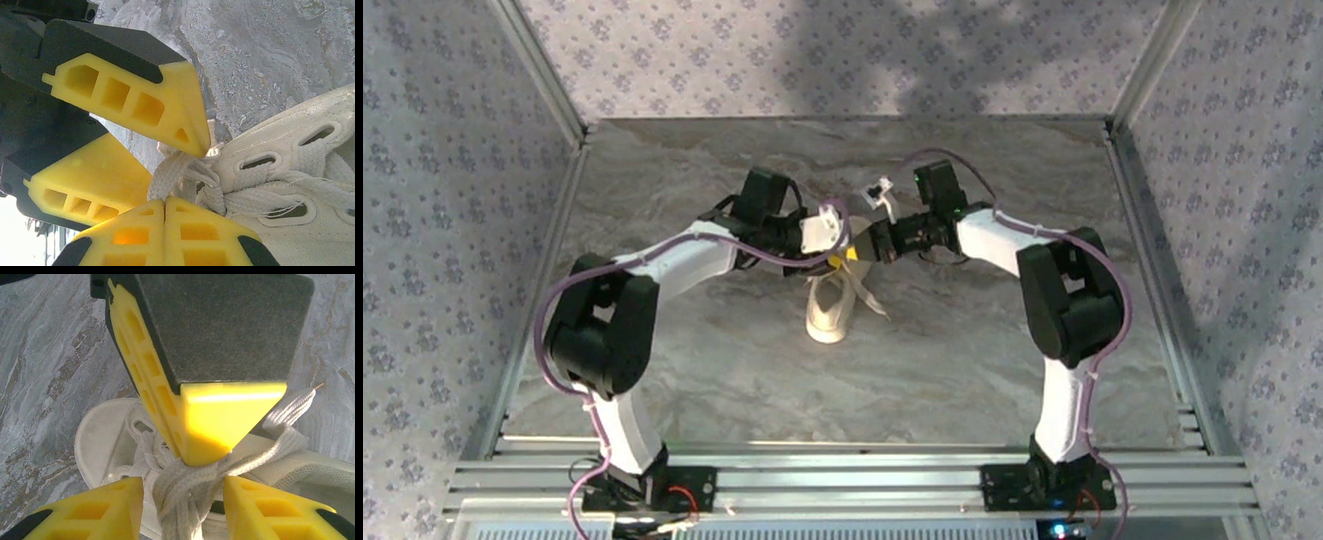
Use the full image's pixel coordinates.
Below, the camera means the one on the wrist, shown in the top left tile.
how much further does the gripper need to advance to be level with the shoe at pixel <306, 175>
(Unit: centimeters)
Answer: 1.3 cm
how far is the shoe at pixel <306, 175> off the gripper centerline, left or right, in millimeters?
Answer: right: 62 mm
